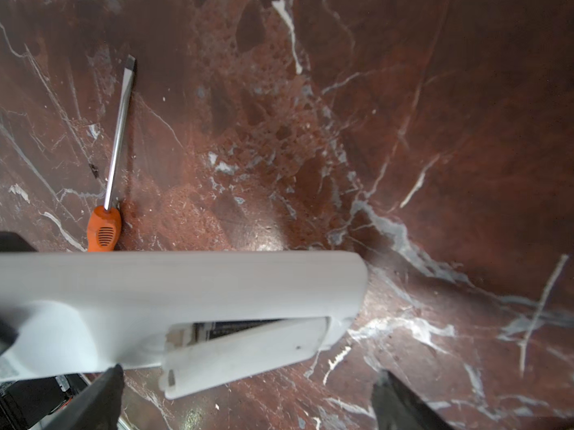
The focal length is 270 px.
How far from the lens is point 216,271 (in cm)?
8.5

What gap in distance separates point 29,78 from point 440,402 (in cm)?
33.4

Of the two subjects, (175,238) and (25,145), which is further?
(25,145)

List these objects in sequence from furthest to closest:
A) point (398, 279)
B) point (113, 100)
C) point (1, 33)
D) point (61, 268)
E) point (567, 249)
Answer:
point (1, 33) > point (113, 100) > point (398, 279) > point (567, 249) > point (61, 268)

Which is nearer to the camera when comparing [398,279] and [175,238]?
[398,279]

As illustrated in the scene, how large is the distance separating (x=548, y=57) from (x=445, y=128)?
2.6 cm

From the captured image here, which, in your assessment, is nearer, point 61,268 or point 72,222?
point 61,268

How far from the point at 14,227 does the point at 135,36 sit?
1.098ft

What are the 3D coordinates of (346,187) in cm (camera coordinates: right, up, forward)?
(2.3, 1.0, 11.9)

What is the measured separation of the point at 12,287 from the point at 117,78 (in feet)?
0.457

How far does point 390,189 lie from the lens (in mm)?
112

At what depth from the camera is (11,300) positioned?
0.059 meters

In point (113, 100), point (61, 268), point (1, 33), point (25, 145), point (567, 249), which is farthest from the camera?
point (25, 145)

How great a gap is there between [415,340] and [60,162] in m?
0.279

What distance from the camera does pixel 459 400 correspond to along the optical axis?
124 millimetres

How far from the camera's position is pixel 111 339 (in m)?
0.076

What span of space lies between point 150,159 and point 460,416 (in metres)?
0.197

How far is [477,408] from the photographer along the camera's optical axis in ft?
0.399

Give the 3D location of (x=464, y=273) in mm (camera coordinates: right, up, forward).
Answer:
(63, -20, 110)

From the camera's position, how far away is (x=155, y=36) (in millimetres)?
137

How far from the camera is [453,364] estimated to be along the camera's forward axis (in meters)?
0.121

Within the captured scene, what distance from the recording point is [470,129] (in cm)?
9.8

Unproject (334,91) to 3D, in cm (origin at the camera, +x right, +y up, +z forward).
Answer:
(1.7, 4.4, 11.1)
